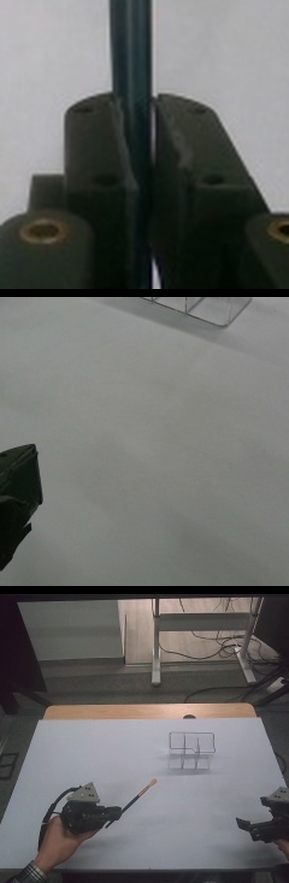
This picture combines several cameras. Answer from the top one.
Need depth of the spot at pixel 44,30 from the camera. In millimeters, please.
243 mm
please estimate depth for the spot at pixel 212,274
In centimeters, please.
8.9 cm
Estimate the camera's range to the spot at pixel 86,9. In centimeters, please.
25.7 cm
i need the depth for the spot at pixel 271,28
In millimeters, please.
281 mm
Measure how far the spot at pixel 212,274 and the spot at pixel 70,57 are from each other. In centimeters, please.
16.5 cm
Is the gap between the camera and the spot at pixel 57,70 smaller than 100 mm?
no
